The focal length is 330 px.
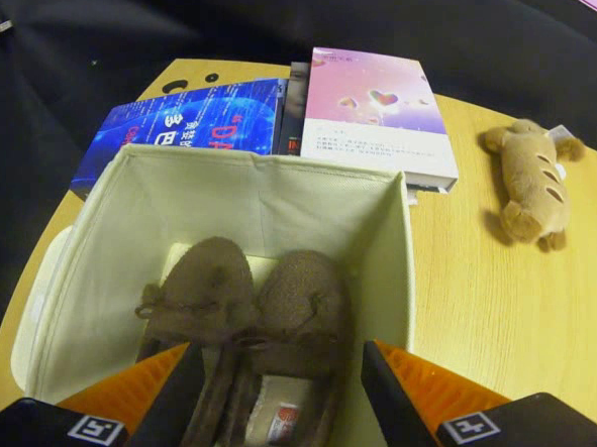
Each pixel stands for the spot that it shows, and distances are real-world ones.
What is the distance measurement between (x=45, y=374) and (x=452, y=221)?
0.43 meters

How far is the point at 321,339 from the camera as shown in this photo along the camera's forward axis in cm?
23.7

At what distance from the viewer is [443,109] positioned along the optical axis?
492 mm

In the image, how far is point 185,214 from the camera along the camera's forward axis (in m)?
0.28

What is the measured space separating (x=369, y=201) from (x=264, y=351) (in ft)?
0.48

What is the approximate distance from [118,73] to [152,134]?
410 mm

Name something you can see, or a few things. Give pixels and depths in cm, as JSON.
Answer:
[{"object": "open storage box", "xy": [251, 197], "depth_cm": 24.2}, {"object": "brown plush toy", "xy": [531, 182], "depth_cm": 34.5}, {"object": "pink book", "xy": [377, 111], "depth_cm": 33.6}, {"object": "round wooden bench", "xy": [543, 318], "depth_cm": 30.9}, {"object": "blue book", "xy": [190, 120], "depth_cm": 37.6}]

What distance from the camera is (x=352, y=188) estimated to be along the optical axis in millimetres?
217

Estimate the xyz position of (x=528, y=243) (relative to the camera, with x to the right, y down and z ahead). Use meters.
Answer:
(0.286, 0.029, 0.339)

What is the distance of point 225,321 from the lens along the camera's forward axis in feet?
0.76

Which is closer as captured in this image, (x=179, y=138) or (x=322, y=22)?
(x=179, y=138)

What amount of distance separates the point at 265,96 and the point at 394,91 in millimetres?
157

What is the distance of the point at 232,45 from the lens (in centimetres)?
54.0

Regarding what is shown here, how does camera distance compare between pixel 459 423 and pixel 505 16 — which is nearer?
pixel 459 423

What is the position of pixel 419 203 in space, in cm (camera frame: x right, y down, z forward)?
(15.0, -2.8, 39.2)

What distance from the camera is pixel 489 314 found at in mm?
318

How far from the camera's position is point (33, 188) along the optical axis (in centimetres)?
60.1

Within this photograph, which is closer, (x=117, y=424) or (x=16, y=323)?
(x=117, y=424)
